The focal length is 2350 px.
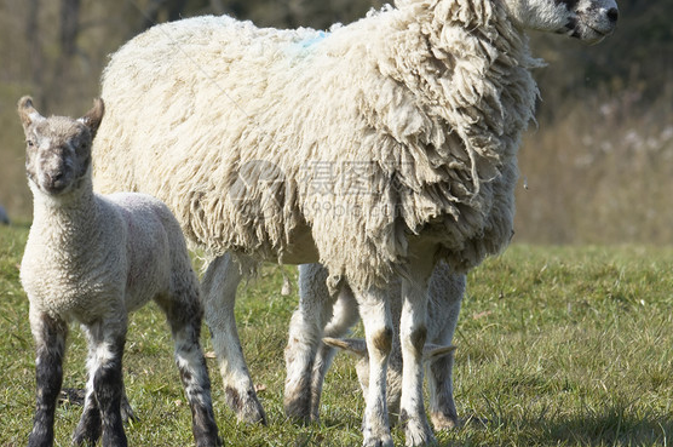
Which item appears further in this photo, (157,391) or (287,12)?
(287,12)

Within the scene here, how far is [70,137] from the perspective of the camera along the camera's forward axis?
885 centimetres

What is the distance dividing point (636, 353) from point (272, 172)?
10.4 feet

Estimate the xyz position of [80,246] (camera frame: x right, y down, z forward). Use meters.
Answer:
(-0.97, 0.09, 8.93)

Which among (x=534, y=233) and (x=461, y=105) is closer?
(x=461, y=105)

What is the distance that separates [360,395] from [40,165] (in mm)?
4358

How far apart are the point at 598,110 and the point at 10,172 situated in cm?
948

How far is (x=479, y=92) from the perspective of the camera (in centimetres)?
1008

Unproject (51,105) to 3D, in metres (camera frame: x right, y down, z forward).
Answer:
(-4.93, -2.03, 40.60)

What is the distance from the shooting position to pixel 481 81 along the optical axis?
10075mm

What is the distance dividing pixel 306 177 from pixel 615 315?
517cm

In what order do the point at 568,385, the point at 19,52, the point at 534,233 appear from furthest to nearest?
the point at 19,52 > the point at 534,233 > the point at 568,385

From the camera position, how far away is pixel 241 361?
1184 cm

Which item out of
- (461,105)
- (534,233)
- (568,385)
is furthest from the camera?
(534,233)

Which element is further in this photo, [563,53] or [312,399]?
[563,53]

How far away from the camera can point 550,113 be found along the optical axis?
42376 mm

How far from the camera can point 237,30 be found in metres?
12.3

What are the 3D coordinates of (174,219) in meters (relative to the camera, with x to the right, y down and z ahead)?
(-0.71, -0.02, 10.35)

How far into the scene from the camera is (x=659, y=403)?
38.9 ft

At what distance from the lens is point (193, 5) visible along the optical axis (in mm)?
54258

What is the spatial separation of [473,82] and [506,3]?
398mm

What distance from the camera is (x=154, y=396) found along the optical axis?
40.8ft

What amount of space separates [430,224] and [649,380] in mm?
2774
